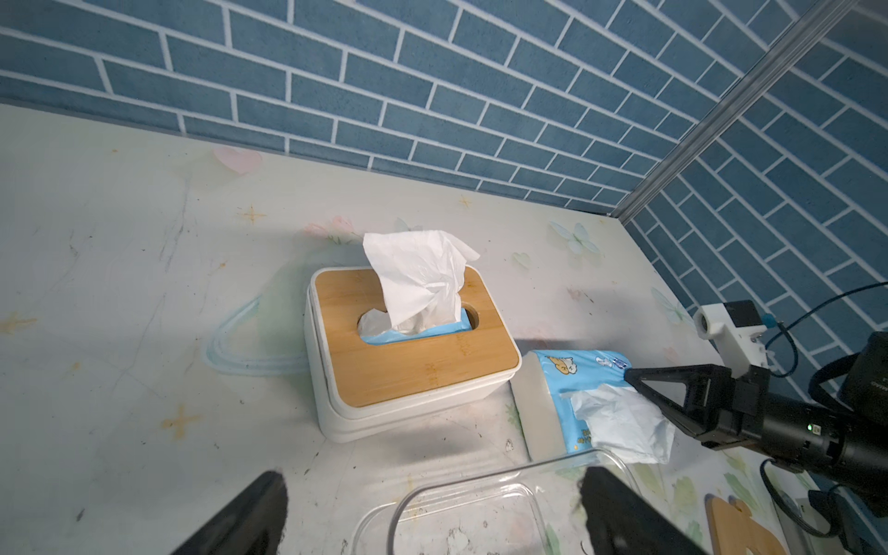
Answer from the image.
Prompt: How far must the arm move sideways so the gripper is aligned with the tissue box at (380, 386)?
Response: 0.039 m to the left

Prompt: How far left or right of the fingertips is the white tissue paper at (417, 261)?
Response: 0.011 m to the left

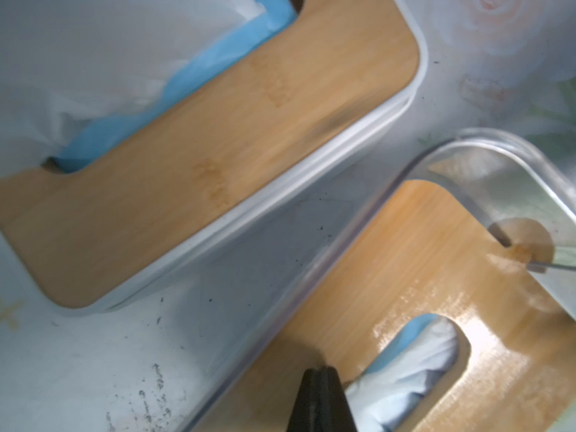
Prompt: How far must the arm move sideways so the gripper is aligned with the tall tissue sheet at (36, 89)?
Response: 0.091 m to the left

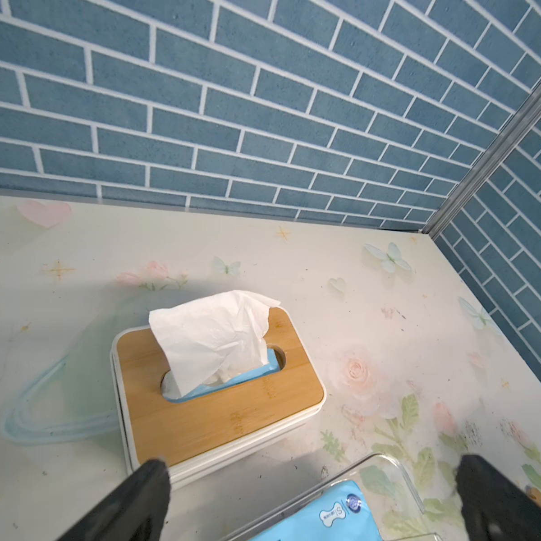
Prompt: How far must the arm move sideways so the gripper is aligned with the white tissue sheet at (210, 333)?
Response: 0.075 m to the left

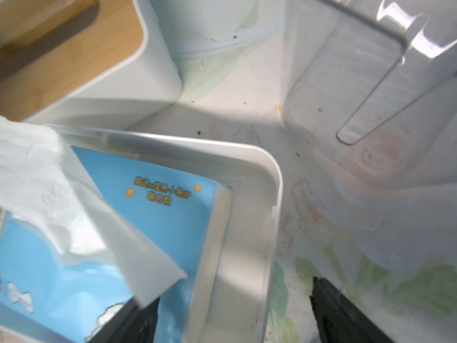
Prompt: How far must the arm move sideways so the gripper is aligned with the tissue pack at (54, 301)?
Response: 0.101 m to the left

